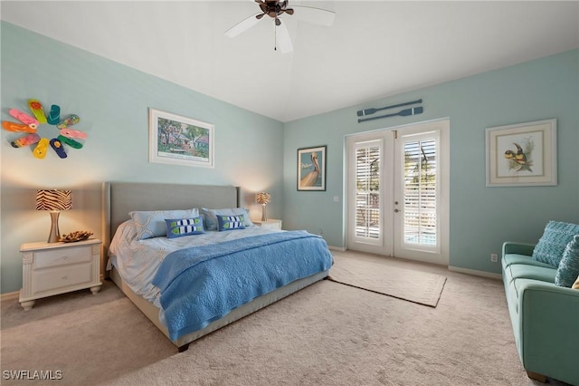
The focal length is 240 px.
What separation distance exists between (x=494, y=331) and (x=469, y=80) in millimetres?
3253

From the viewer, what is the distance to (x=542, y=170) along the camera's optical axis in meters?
2.97

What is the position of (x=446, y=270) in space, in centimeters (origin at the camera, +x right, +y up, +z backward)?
(235, -116, -361)

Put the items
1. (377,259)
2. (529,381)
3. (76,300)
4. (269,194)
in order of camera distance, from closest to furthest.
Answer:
(529,381) → (76,300) → (377,259) → (269,194)

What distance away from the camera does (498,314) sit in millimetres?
2275

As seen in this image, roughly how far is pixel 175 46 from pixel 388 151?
365cm

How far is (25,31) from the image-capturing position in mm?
2650

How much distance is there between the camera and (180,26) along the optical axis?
109 inches

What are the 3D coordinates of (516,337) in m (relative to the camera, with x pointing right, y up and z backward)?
(1.62, -1.03, -1.73)

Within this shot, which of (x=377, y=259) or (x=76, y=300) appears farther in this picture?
(x=377, y=259)

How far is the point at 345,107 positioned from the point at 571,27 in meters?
2.90

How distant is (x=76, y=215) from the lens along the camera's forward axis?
117 inches

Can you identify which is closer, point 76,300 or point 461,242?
point 76,300

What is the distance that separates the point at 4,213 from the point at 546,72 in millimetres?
6392

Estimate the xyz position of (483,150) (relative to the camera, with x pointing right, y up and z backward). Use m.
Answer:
(2.70, 0.58, -3.36)

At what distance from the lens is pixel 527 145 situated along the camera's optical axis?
3.05m

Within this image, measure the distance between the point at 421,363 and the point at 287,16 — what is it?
11.1 ft

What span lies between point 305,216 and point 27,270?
418 cm

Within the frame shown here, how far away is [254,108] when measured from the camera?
4930mm

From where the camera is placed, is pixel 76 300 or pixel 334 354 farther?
pixel 76 300

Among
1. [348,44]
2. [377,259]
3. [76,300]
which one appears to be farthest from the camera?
[377,259]

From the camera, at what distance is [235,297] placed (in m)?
2.03

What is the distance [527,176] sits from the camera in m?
3.06
